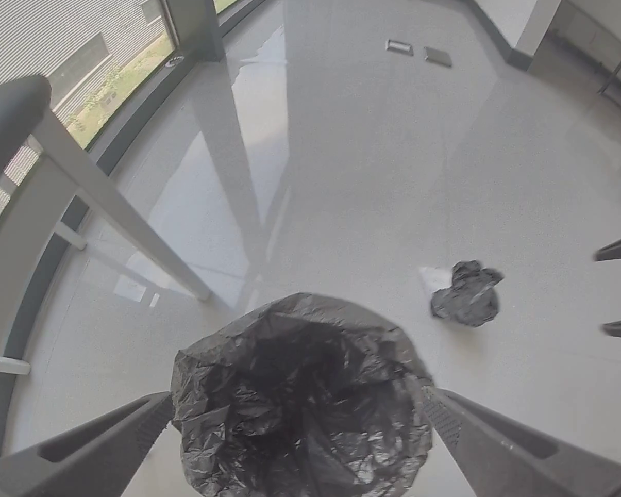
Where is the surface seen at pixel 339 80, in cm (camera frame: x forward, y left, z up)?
(82.5, -10.5, 56.9)

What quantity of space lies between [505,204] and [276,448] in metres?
0.764

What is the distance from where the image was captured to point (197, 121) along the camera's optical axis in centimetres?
71.5

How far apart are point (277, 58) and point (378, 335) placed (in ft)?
3.431

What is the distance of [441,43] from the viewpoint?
1051 mm

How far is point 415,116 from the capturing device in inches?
29.90

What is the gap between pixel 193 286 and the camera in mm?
426

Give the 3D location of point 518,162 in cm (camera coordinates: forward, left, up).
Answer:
(71.0, -66.2, 27.6)

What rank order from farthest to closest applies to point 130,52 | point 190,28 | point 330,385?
1. point 190,28
2. point 130,52
3. point 330,385

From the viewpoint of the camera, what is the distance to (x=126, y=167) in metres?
0.635

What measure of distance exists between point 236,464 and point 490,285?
41.8 centimetres

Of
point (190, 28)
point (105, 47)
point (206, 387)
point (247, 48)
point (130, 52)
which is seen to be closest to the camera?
point (206, 387)

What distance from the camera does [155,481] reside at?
33.2 cm

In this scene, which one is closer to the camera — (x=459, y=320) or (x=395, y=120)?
(x=459, y=320)

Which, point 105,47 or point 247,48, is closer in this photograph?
point 105,47

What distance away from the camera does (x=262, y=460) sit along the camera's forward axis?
23.7 centimetres

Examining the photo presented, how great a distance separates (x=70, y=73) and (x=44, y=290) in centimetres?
56.1

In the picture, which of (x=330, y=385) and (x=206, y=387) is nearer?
(x=206, y=387)

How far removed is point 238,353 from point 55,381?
21.19 inches

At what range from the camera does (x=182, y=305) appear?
48.5 centimetres

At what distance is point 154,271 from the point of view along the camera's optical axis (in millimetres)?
513

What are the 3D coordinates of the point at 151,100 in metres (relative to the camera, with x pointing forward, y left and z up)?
(0.700, 0.493, 0.479)

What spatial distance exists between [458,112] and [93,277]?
116.6 cm
